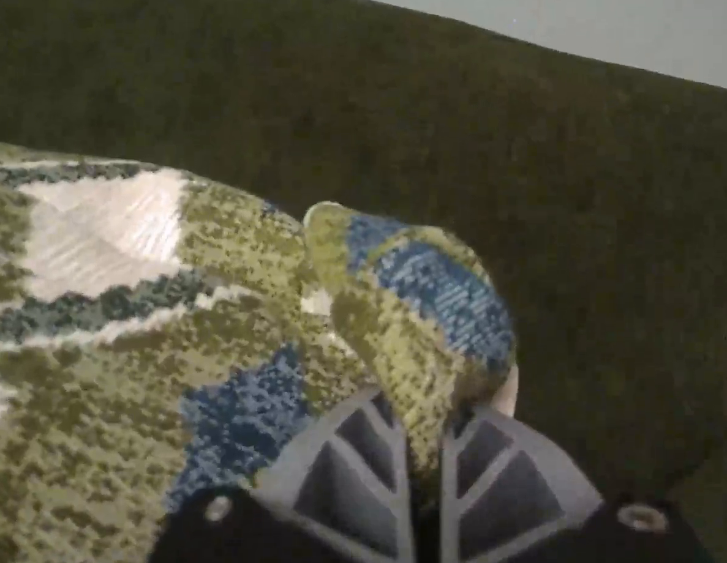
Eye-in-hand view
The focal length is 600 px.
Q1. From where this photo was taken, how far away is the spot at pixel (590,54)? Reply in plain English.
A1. Somewhere near 71.8 cm.

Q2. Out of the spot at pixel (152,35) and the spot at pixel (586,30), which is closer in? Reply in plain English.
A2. The spot at pixel (152,35) is nearer the lens.

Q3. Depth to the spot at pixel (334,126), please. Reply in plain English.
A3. The spot at pixel (334,126) sits about 43.1 cm away.

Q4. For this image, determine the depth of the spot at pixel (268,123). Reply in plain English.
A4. Depth: 43.5 cm.

